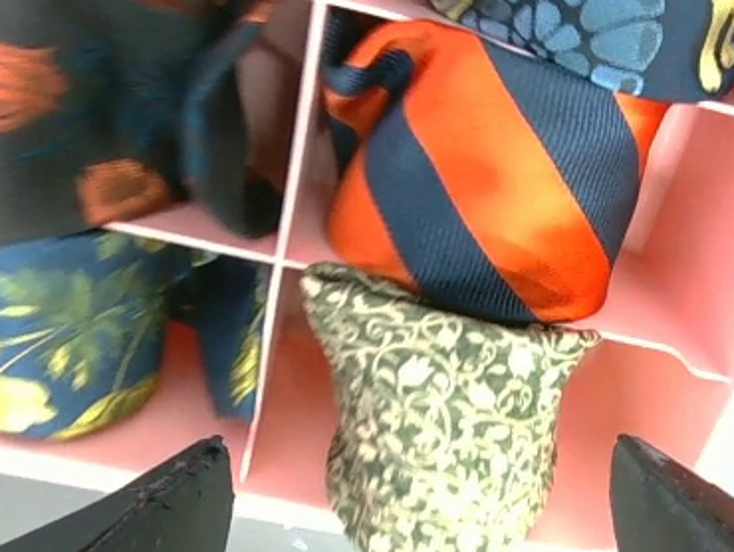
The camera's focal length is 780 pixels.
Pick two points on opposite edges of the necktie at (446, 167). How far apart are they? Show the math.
Physical size ≈ 8.6 cm
Endpoints: (333, 139), (632, 214)
Size in pixels = √((632 - 333)² + (214 - 139)²) = 308 px
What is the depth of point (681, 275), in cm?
22.6
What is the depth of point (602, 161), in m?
0.176
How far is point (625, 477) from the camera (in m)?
0.137
